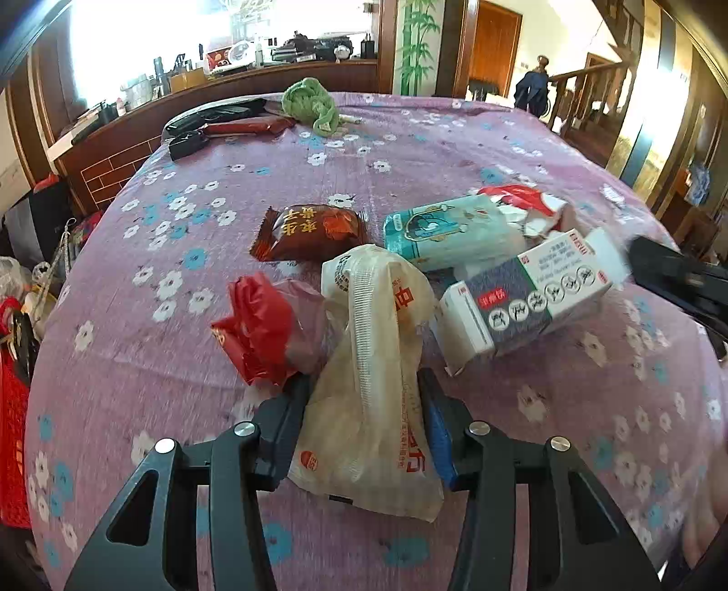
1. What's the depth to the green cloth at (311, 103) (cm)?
34.3
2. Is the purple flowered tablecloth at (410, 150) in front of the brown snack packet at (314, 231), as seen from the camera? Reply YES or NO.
NO
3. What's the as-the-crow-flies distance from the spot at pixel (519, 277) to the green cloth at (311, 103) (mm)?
402
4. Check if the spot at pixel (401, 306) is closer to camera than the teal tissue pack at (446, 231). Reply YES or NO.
YES
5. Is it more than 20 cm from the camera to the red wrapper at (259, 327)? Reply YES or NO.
NO
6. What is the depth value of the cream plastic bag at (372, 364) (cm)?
10.1
